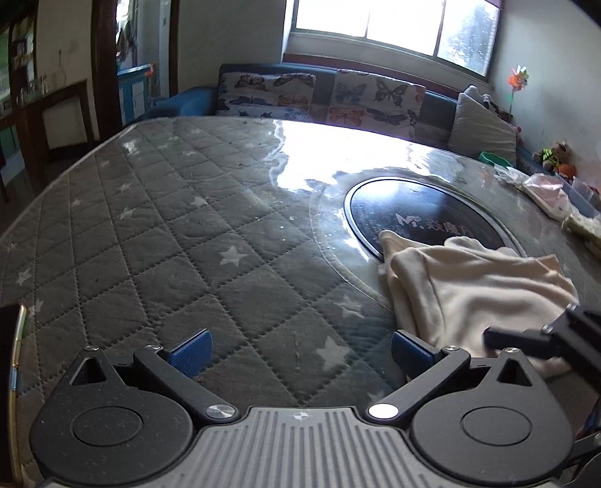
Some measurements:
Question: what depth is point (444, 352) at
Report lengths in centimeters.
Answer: 9.3 centimeters

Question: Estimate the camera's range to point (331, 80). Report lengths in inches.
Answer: 60.0 inches

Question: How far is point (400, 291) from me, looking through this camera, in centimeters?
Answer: 20.9 centimeters

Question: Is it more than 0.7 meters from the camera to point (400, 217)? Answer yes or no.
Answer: no

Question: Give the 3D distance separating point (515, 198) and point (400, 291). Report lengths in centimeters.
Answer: 46.4 centimeters

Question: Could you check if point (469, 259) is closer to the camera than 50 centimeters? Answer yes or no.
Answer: yes

